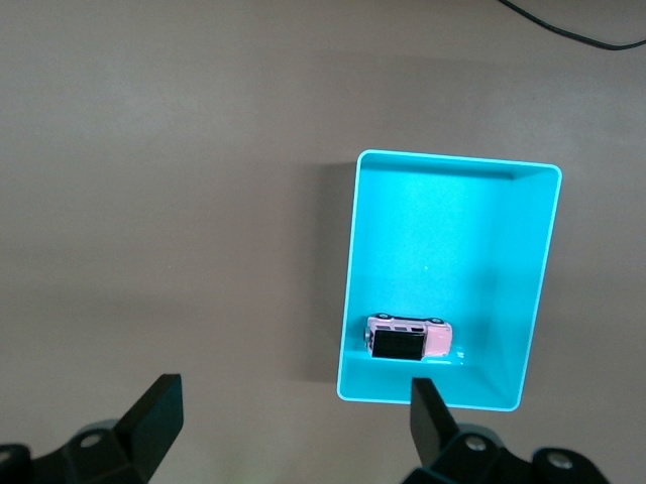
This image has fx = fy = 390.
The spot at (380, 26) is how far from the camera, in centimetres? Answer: ~52.1 centimetres
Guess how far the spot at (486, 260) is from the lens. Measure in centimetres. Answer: ~57.2 centimetres
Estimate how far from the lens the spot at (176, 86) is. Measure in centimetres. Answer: ~53.6 centimetres
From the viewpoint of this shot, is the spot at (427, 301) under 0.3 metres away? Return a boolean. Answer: False
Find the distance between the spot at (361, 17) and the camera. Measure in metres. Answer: ~0.519 metres
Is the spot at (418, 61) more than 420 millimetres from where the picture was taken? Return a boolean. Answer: True
